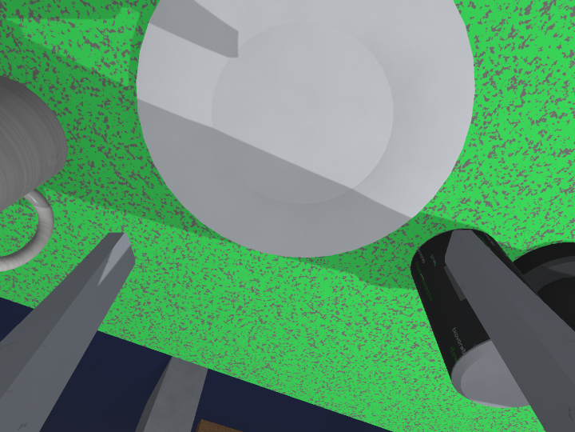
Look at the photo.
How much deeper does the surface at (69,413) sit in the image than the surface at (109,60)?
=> approximately 72.0 in
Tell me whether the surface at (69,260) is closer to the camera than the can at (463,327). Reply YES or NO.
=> NO
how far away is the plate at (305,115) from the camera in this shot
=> approximately 9.0 in
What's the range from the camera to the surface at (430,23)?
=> approximately 7.5 in
